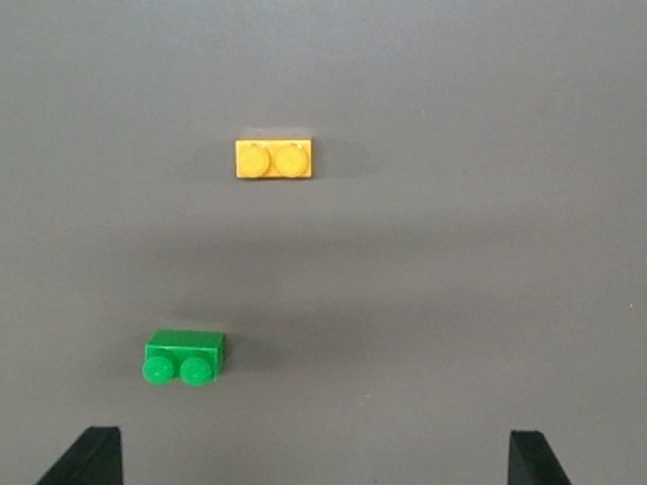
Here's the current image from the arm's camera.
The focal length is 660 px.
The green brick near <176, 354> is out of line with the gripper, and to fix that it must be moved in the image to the right.
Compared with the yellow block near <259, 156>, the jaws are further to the right in the image.
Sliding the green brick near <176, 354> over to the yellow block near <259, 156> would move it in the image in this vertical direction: up.
